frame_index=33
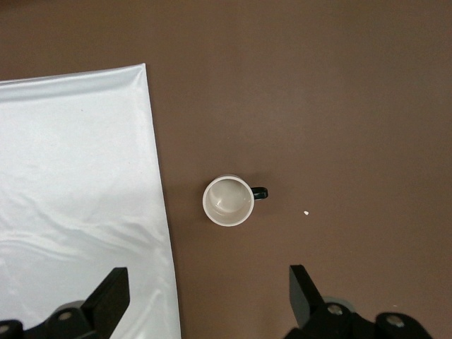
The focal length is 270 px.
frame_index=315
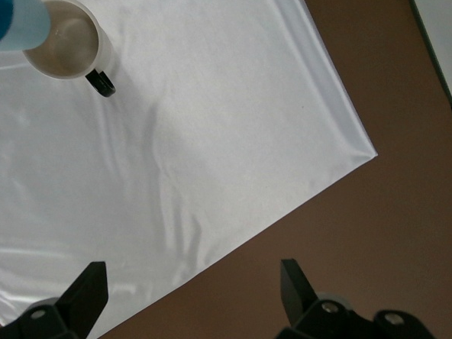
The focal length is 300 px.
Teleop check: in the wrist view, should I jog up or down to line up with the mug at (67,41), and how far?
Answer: up: 7.6 inches
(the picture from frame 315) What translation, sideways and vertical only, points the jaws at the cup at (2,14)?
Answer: left: 6.5 inches; up: 6.6 inches
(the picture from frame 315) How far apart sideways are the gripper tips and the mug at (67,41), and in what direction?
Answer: left: 7.7 inches
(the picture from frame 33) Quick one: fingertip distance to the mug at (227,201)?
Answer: ~16.8 inches
